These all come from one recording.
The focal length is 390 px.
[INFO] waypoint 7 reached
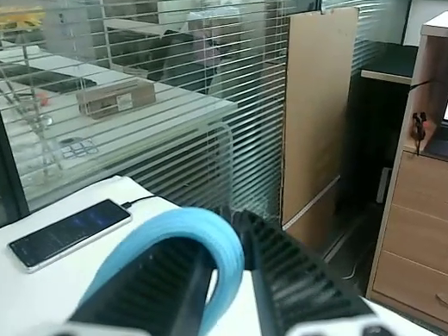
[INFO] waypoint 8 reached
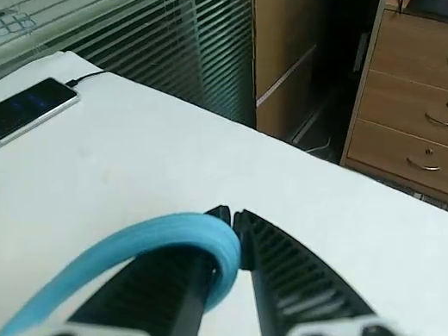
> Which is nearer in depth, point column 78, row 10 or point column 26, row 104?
point column 26, row 104
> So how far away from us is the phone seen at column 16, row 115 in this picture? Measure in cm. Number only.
56.2
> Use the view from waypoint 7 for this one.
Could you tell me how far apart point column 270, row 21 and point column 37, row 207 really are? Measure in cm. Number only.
73.0
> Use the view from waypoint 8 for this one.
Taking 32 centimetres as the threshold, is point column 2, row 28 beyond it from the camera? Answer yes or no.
yes
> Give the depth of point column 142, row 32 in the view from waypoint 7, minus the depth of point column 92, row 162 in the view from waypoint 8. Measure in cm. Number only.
25.9
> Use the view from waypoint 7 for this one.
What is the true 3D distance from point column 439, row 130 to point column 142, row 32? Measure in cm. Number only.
93.0
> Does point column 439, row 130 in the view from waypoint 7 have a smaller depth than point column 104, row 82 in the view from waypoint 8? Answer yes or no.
no
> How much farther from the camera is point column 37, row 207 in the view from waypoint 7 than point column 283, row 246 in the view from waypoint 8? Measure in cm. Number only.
61.3
